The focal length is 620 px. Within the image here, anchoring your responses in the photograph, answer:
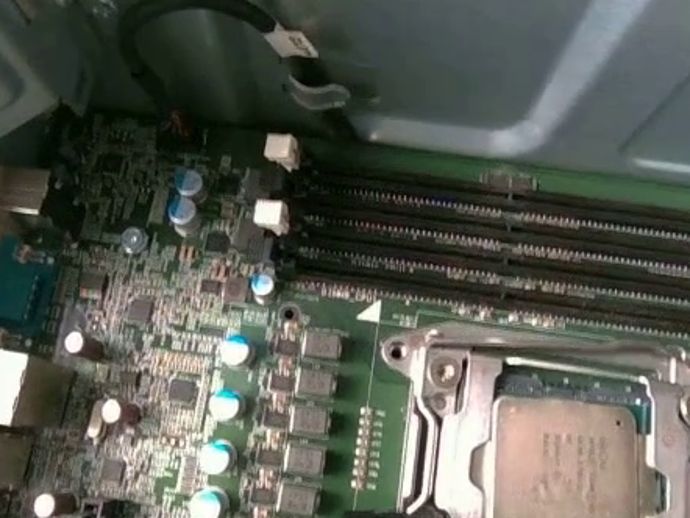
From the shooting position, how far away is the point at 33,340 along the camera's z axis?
0.174 metres

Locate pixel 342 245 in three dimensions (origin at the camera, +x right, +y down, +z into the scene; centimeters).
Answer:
(-0.1, -0.4, 18.3)

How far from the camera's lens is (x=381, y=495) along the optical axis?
0.539 ft

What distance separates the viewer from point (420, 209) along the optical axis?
186 mm

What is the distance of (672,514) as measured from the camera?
15.7 centimetres

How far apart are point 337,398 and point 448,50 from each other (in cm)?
9.7

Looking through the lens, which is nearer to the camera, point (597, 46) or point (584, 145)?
point (597, 46)

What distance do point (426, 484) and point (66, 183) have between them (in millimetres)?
136

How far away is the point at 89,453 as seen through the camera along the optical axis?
167 millimetres

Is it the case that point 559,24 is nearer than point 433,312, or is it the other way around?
point 559,24

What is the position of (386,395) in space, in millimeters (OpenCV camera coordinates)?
(12, 38, 172)

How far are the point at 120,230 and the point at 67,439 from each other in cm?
6.2

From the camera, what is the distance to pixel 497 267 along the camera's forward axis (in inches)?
7.12

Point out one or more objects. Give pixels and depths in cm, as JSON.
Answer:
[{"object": "cpu cover", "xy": [433, 428], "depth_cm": 16.4}, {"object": "green motherboard", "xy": [145, 319], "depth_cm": 17.7}]

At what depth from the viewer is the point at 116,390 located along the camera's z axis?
0.172 metres

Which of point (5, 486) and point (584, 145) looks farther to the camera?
point (584, 145)

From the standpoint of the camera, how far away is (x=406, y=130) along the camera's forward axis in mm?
192

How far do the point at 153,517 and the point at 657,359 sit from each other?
0.146 m
